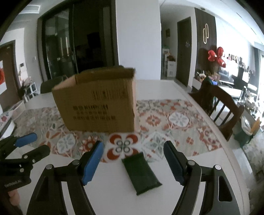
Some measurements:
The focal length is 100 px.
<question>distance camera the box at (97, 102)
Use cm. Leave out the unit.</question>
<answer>22.5</answer>
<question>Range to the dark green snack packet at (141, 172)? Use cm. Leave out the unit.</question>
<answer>17.3</answer>
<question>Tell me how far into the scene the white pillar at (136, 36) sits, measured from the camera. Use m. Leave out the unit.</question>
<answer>1.055</answer>
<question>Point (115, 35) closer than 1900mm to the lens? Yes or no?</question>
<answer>Yes.</answer>
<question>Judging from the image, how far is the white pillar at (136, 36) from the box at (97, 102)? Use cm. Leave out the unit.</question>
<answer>129.7</answer>
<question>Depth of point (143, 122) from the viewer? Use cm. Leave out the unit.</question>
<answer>31.7</answer>
